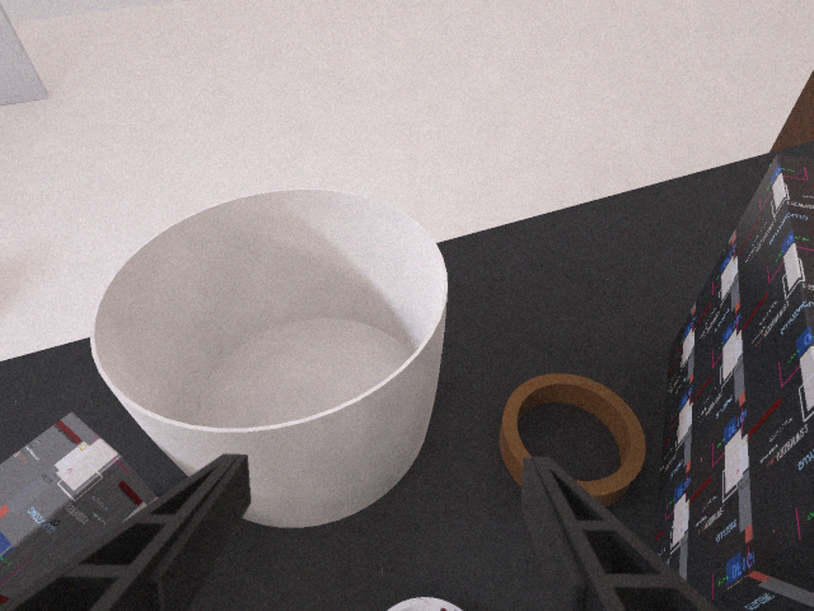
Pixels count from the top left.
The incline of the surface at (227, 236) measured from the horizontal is 89°.
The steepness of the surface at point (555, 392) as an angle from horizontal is 90°.
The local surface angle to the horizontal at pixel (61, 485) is 0°.
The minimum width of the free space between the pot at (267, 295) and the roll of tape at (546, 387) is 5.0 centimetres.
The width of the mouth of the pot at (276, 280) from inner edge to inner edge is 19.9 centimetres.
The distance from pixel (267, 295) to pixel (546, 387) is 23.8 centimetres.
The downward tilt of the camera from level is 45°.
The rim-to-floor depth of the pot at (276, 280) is 12.8 centimetres.
